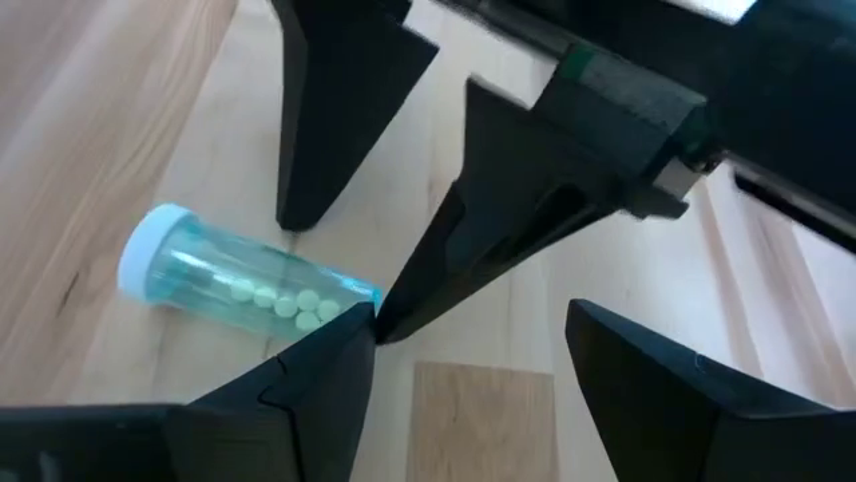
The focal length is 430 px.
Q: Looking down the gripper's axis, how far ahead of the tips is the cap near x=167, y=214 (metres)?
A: around 0.016 meters
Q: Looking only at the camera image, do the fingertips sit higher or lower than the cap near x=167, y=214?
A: lower
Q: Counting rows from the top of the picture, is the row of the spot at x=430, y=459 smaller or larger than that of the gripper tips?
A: larger
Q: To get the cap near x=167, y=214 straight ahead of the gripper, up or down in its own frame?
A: up
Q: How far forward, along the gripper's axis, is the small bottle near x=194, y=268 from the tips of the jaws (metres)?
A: around 0.012 meters
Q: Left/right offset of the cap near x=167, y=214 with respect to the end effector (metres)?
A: left 0.082 meters
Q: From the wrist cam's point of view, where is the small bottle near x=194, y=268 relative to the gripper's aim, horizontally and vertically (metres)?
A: left 0.075 meters, up 0.009 meters
